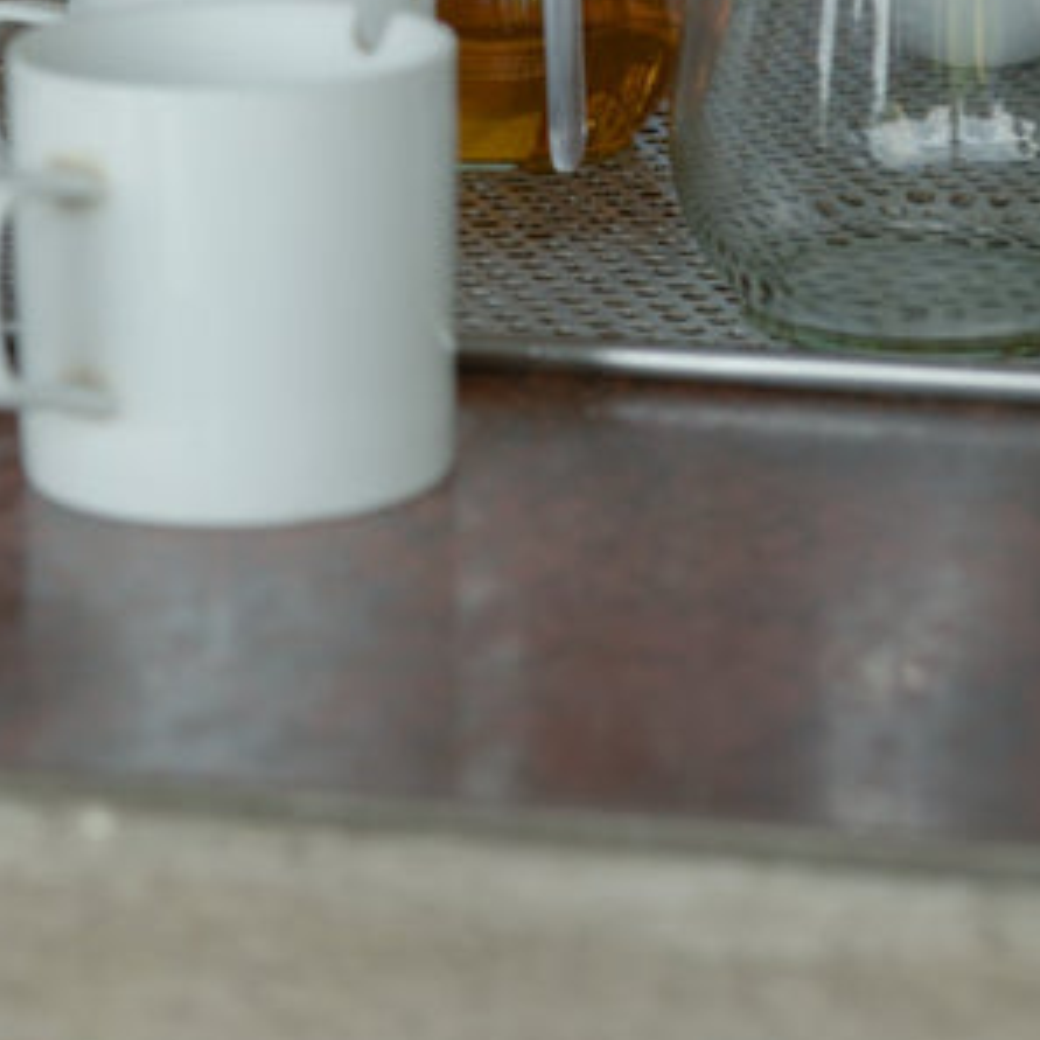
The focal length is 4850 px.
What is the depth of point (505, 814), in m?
0.653
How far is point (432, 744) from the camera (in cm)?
67.2
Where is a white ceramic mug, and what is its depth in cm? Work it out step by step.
Location: (211, 264)
Edges: (78, 509), (351, 12)
Size in the image = √((351 − 78)² + (509 − 12)²) = 567 px
Real size ≈ 8.6 cm
Distance from the camera = focal length × real size / size in the image = 4850 × 8.6 / 567 = 73.6 cm
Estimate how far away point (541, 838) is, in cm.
64.9
